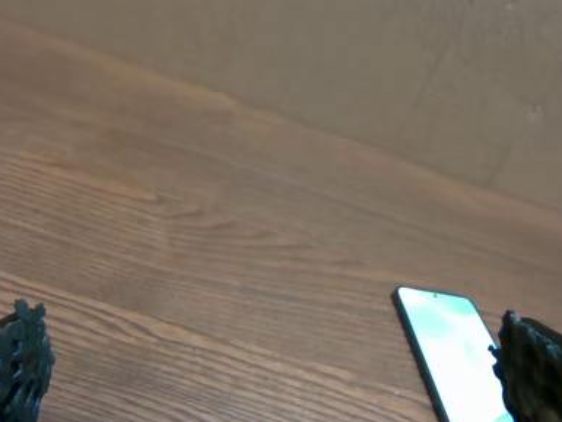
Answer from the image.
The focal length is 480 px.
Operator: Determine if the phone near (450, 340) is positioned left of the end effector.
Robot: No
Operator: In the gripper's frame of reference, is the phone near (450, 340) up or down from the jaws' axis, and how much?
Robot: Down: 19.9 cm
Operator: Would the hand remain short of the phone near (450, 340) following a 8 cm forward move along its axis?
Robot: Yes
